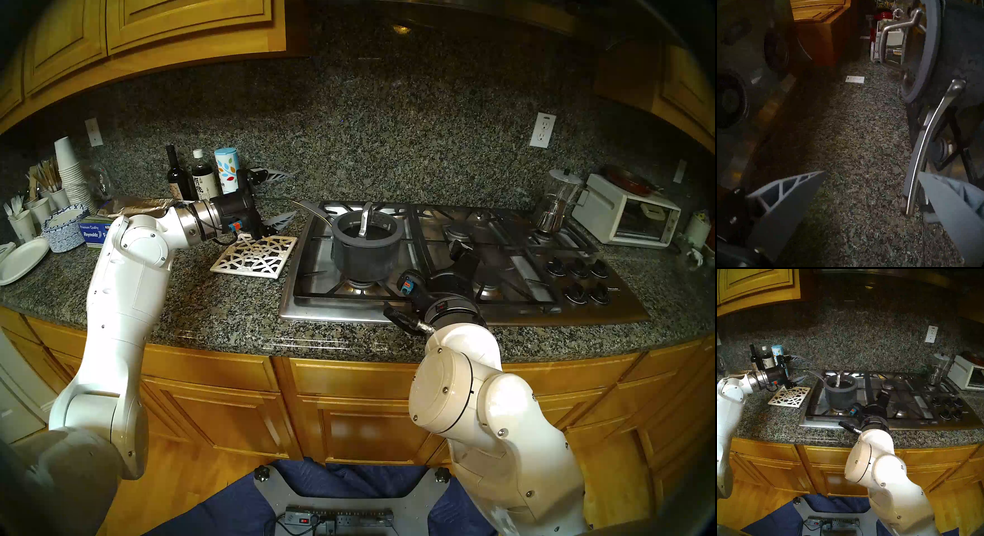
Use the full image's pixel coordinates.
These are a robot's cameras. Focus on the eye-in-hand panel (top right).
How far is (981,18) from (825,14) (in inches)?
43.00

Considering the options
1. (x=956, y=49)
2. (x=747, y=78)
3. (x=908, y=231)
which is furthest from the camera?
(x=747, y=78)

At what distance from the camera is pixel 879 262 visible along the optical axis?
0.331 metres

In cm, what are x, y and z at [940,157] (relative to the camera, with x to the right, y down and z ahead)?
(19.6, 5.3, 27.9)

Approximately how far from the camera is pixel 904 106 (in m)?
0.700

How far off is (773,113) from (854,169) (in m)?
0.441

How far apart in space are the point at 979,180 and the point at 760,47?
824mm

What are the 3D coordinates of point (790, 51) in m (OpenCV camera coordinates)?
(-0.349, -0.464, 0.773)

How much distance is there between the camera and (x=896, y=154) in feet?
1.757

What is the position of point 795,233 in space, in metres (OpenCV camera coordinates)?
(-0.174, 0.299, 0.395)

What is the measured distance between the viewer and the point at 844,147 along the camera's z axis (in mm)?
572

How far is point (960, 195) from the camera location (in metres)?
0.064

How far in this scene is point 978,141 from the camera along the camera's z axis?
0.175 metres

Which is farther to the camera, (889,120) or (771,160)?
(889,120)

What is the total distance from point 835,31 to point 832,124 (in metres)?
0.690

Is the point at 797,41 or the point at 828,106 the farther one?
the point at 797,41

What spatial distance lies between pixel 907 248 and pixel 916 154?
36.4 centimetres

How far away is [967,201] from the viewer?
0.061 m

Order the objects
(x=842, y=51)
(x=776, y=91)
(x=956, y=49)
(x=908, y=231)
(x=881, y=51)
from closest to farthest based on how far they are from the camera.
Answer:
(x=956, y=49) → (x=881, y=51) → (x=908, y=231) → (x=776, y=91) → (x=842, y=51)

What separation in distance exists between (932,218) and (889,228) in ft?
0.453

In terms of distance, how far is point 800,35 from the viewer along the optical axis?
84.1cm

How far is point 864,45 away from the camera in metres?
1.209

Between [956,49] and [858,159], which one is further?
[858,159]
